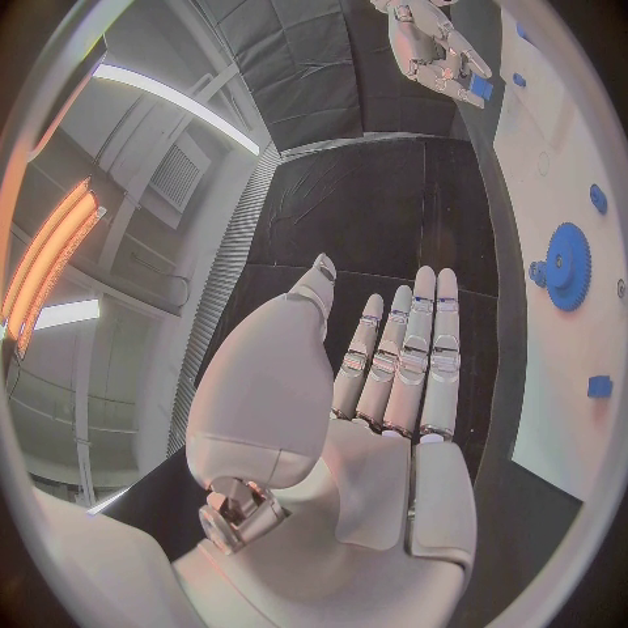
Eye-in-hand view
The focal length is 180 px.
**Question:** I'd like to know which is nearer the camera: point (380, 130) or point (435, 151).
[1] point (435, 151) [2] point (380, 130)
**Answer:** 1

**Question:** I'd like to know which is nearer the camera: point (343, 263) or point (170, 347).
[1] point (343, 263) [2] point (170, 347)
**Answer:** 1

**Question:** I'd like to know which is nearer the camera: point (267, 263) or point (267, 186).
[1] point (267, 263) [2] point (267, 186)
**Answer:** 1

**Question:** How far does the camera sit from point (175, 429)?
[1] 985 mm [2] 1695 mm
**Answer:** 1

**Question:** How far is point (435, 151) to point (343, 263)?
[1] 186 mm [2] 809 mm [3] 389 mm
**Answer:** 2

